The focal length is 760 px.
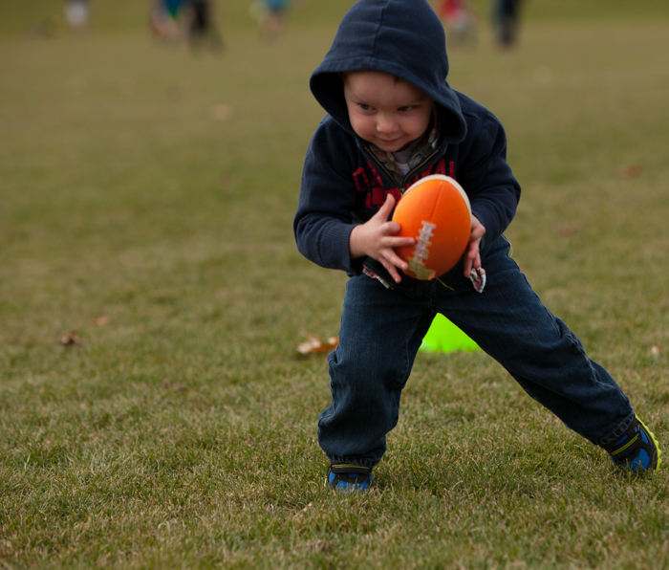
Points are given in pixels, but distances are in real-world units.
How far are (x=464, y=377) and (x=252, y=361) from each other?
112 centimetres

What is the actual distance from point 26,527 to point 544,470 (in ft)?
5.81

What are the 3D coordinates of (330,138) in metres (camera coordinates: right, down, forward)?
(-0.01, -0.47, 2.45)

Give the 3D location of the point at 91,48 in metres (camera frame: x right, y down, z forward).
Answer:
(-8.81, -8.57, 27.45)

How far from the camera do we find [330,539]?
7.58 ft

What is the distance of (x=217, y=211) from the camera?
7.16 metres

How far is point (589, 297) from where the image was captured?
4562mm

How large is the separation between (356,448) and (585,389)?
791 mm

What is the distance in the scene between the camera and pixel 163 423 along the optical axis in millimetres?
3303

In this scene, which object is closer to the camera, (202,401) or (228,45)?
(202,401)

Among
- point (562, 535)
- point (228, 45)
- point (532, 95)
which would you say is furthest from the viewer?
point (228, 45)

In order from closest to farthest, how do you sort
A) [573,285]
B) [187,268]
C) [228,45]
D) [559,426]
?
[559,426]
[573,285]
[187,268]
[228,45]

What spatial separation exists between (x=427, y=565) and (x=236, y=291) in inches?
128

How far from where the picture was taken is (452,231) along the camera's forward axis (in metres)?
2.22

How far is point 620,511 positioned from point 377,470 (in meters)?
0.87

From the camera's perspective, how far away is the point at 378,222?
7.26ft

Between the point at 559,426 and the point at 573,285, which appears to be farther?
the point at 573,285

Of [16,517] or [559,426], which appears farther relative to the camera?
[559,426]

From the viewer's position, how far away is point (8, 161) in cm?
950

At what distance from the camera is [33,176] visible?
28.4 ft

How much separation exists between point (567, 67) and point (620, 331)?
47.4ft

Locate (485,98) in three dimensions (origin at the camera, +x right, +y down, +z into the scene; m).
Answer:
(2.56, -3.14, 12.80)

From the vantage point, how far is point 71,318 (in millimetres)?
4812
